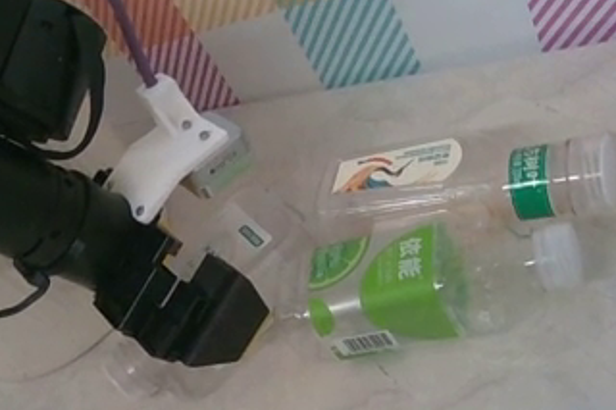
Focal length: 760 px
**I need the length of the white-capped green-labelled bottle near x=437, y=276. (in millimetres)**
139

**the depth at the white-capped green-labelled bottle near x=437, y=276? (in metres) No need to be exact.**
0.39

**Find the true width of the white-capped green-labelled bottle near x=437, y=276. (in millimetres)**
67

